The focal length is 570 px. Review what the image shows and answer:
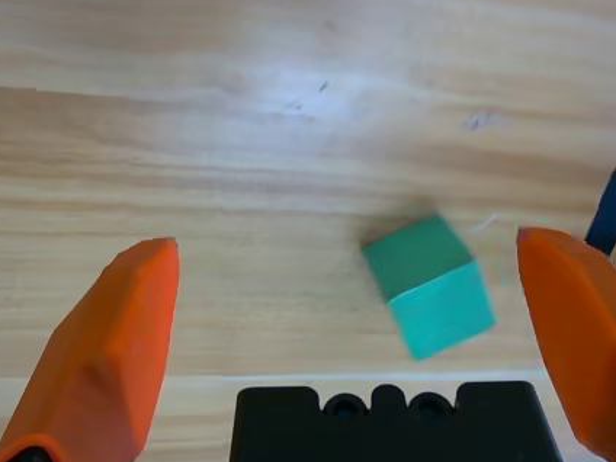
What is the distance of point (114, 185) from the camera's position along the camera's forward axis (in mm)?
227

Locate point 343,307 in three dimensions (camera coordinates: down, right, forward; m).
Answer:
(0.037, 0.017, 0.281)

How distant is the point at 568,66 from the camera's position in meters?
0.235

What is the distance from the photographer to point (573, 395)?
0.110 metres

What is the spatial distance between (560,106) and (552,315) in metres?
0.155

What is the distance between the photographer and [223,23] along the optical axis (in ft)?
0.665

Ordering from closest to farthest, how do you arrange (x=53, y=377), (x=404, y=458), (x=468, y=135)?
(x=404, y=458), (x=53, y=377), (x=468, y=135)

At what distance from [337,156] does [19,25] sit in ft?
0.411

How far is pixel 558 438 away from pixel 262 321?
22.8 centimetres

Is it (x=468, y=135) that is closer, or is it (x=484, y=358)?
(x=468, y=135)

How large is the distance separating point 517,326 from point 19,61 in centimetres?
26.6

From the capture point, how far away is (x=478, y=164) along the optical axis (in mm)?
252

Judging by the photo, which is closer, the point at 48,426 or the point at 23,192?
the point at 48,426

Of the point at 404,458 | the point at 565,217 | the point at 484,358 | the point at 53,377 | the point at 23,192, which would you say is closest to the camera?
the point at 404,458

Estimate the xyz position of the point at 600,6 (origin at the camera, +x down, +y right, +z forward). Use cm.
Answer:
(-9.0, 11.7, 22.4)

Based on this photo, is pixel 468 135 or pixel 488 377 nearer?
pixel 468 135

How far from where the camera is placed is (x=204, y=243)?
0.813 ft

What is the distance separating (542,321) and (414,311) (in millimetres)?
112

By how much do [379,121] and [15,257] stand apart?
16.0 cm

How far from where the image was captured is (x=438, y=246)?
0.801 ft

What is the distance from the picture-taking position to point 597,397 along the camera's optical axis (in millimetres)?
103

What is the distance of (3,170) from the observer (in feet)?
0.708

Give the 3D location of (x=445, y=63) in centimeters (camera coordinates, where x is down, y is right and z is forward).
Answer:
(-6.7, 5.5, 22.5)
